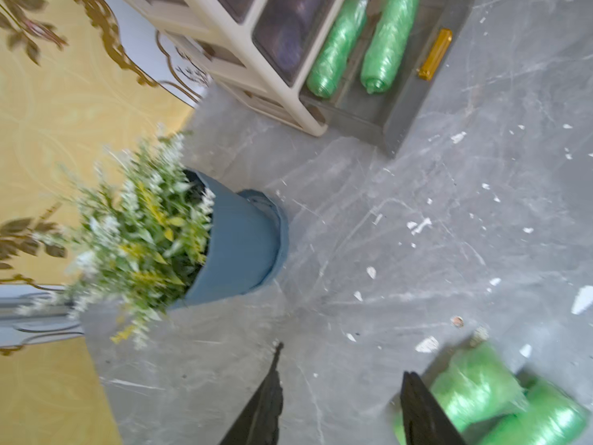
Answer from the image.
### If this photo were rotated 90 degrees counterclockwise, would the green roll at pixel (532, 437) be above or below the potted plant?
Above

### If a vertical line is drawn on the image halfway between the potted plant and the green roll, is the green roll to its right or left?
Right

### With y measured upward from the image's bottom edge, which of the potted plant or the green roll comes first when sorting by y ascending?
The green roll

